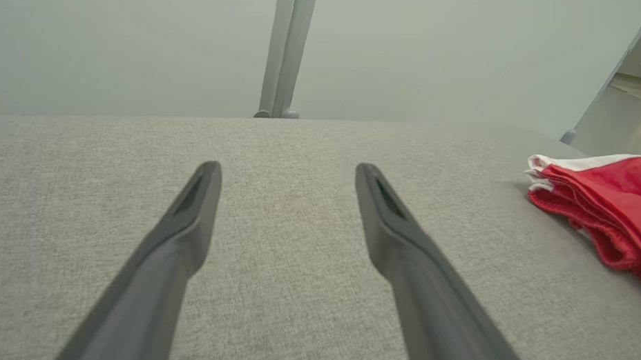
- viewer distance to the grey metal post located at (297, 24): 625 mm.
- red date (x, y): Not in this picture.
